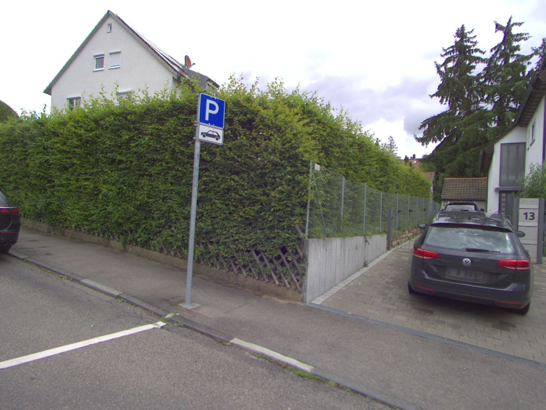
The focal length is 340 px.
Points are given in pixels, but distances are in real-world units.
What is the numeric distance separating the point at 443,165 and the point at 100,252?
33612 mm

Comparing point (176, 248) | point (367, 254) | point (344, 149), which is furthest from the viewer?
point (344, 149)

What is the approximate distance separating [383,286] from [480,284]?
2023 millimetres

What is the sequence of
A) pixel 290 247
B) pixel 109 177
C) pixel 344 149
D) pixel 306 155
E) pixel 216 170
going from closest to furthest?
pixel 290 247
pixel 306 155
pixel 216 170
pixel 109 177
pixel 344 149

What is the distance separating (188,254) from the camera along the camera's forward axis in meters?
6.65

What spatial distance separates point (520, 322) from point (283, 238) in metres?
3.85

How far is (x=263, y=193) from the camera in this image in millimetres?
5751

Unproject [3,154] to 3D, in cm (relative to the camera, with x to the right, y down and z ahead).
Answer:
(-852, -152, 1059)

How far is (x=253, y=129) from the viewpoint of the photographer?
6.49 metres

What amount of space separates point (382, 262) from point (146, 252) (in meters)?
5.93

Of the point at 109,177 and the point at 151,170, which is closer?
the point at 151,170

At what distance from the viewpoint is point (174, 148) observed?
659 centimetres

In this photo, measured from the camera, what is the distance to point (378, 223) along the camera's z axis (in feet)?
40.8

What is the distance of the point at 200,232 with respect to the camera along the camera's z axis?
6.50 metres

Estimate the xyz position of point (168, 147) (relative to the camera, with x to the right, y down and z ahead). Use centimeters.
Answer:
(-209, -110, 672)

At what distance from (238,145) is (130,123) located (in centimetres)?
289

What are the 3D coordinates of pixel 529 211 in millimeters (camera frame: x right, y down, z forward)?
(6590, 161, 8754)

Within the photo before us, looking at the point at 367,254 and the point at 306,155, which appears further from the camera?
the point at 367,254

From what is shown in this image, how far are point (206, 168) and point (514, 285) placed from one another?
579cm

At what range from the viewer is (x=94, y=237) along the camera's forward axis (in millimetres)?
8448

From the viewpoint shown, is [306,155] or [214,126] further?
[306,155]

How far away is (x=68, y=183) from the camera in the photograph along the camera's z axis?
849 centimetres

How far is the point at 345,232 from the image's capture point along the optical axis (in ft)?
28.8
